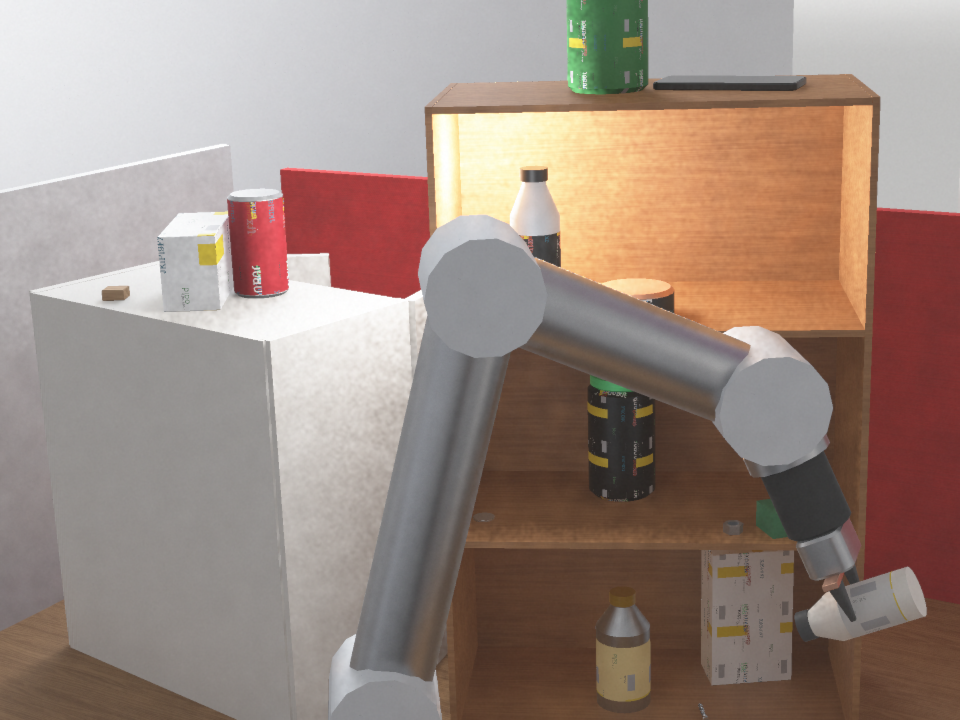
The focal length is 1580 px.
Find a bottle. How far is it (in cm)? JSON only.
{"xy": [868, 608], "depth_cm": 152.4}
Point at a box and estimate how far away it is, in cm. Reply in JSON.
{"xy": [195, 262], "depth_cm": 181.5}
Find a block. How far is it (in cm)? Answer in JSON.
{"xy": [115, 293], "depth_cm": 189.2}
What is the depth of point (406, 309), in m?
1.848
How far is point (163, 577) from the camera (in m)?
1.909
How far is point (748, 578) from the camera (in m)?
1.871
